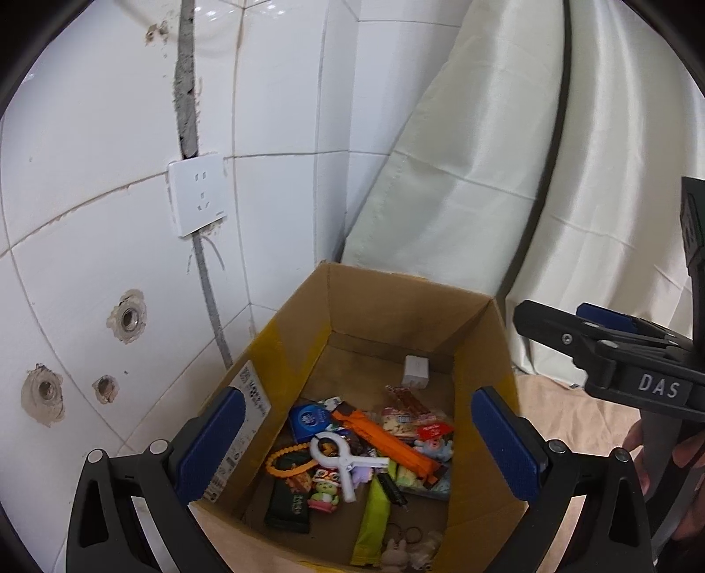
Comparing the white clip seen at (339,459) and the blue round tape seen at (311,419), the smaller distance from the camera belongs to the white clip.
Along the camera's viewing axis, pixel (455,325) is 37 centimeters out.
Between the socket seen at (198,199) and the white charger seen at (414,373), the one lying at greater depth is the white charger.
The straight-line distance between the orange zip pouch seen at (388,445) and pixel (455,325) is 19 centimeters.
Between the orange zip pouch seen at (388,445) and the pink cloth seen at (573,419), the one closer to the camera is the orange zip pouch.
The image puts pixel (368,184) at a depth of 40 centimeters.
